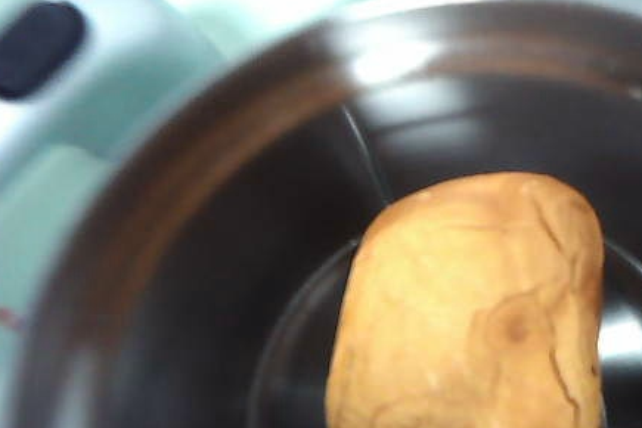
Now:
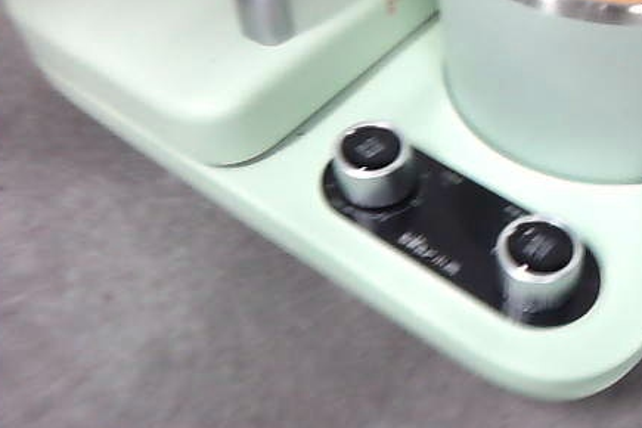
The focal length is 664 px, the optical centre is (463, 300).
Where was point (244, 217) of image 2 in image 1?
out of view
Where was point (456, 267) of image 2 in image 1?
out of view
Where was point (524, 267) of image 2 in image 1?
out of view
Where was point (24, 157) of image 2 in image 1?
out of view
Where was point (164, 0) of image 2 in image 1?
out of view
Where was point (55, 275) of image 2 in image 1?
out of view
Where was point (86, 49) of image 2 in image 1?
out of view
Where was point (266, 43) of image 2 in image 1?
out of view
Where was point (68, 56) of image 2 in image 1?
out of view
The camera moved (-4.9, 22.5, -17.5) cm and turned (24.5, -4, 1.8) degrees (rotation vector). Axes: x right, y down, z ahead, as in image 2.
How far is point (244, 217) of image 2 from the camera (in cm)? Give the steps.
Match in image 1: out of view, so can't triangulate
Depth ≈ 32.0 cm
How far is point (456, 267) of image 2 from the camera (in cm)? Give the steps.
Match in image 1: out of view, so can't triangulate
Depth ≈ 27.2 cm
